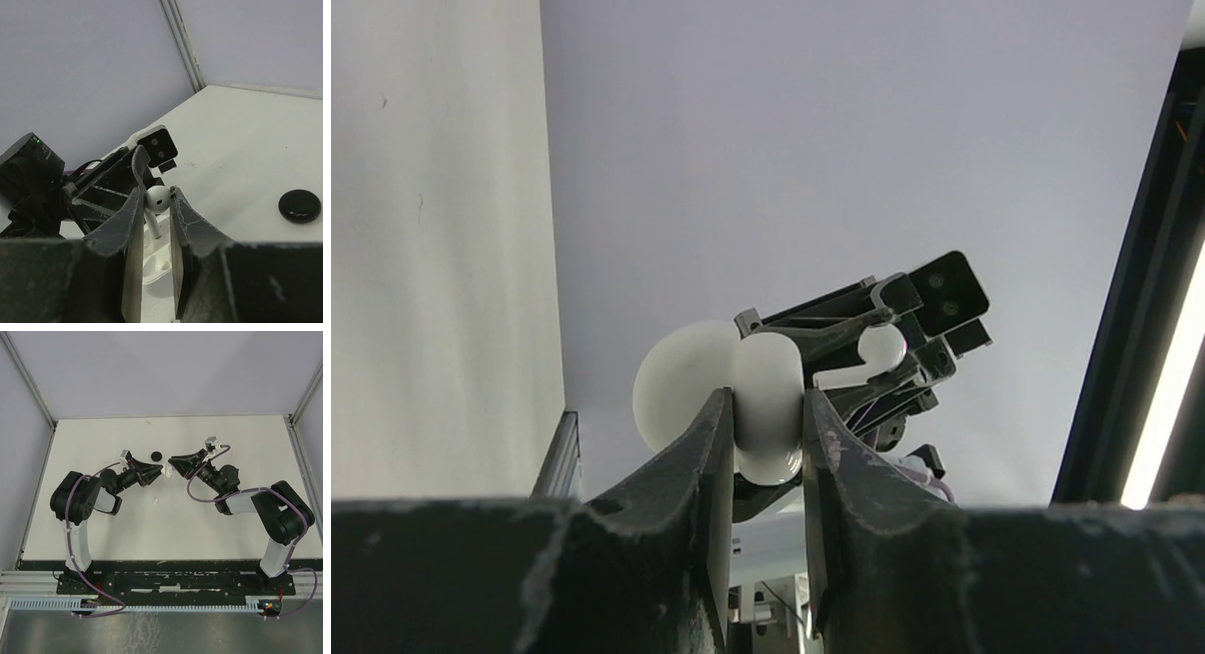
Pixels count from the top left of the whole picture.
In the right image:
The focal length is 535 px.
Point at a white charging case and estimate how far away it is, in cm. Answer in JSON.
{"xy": [766, 416], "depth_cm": 13.7}
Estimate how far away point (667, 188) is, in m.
0.738
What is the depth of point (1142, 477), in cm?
203.9
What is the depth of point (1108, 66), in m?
0.800
